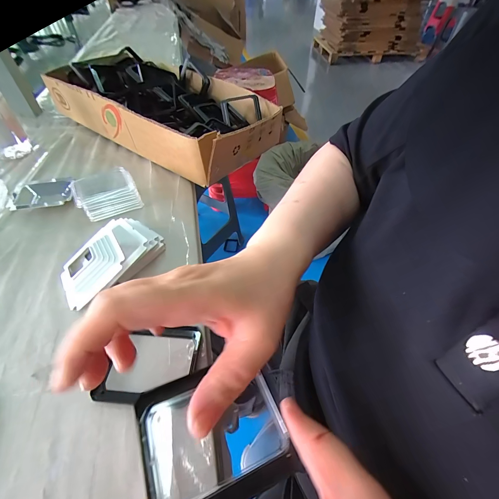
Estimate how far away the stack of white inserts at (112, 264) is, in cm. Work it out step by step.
Endpoints: (69, 308), (159, 235)
True span ~ 12.8 cm
Apparent span = sqrt((159 - 69)**2 + (308 - 235)**2) = 116 px
Focal length ~ 270 px
Depth = focal length * true span / apparent span = 270 * 12.8 / 116 = 29.8 cm
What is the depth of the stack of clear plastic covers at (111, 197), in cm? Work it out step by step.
Endpoints: (75, 204), (136, 185)
True span ~ 8.7 cm
Apparent span = sqrt((136 - 75)**2 + (204 - 185)**2) = 64 px
Depth = focal length * true span / apparent span = 270 * 8.7 / 64 = 36.7 cm
